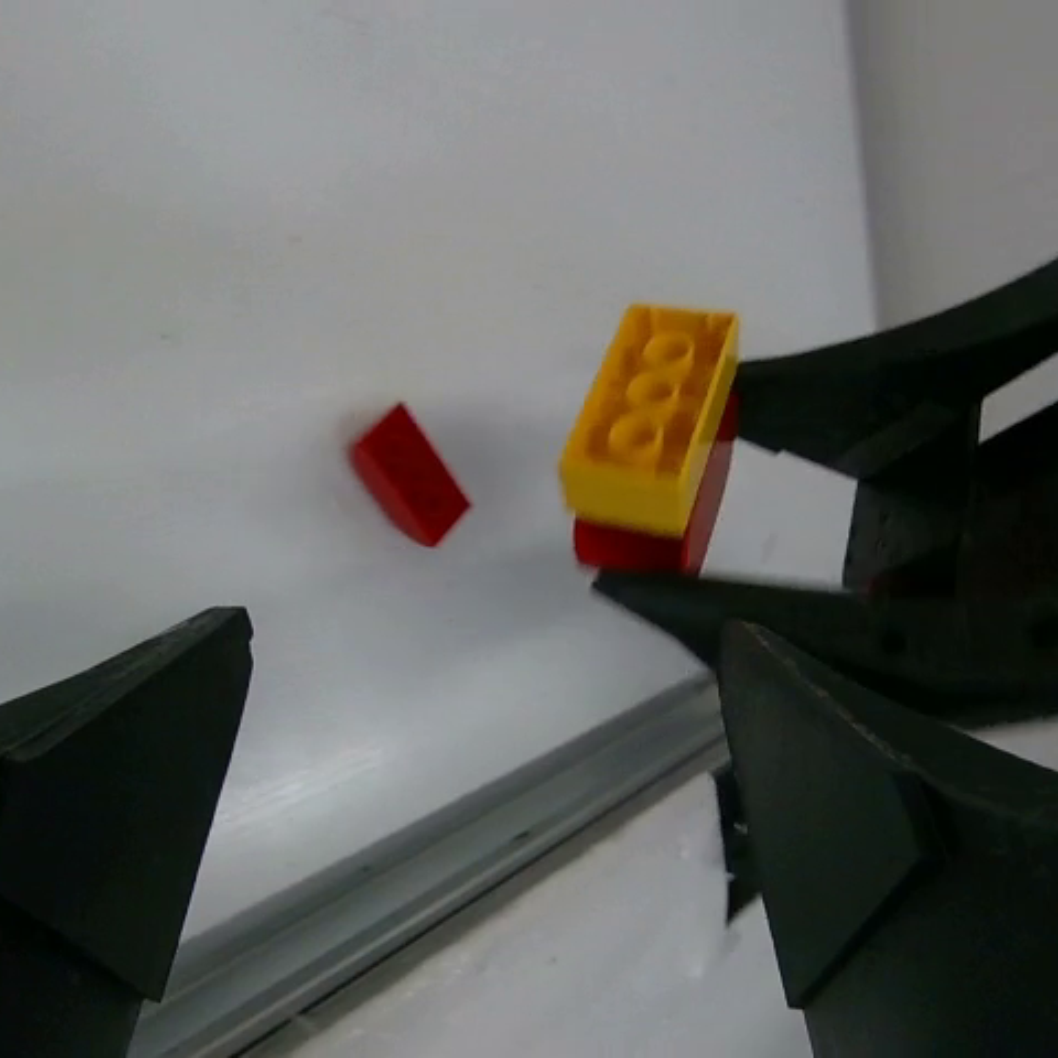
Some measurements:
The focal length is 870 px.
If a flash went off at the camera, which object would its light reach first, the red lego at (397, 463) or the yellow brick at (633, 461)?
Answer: The yellow brick
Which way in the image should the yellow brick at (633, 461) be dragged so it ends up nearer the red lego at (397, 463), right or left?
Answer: Left
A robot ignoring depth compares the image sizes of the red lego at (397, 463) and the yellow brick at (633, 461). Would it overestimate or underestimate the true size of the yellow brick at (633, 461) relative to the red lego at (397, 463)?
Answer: Overestimate
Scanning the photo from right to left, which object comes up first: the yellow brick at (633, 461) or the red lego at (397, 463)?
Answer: The yellow brick
